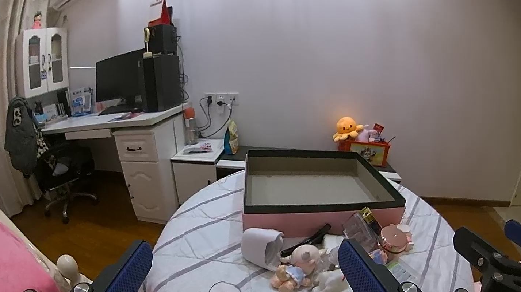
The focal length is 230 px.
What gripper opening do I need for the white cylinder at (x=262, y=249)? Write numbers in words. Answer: Six centimetres
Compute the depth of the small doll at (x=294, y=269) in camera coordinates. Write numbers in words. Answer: Twenty-five centimetres
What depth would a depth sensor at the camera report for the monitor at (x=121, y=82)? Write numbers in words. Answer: One hundred forty-four centimetres
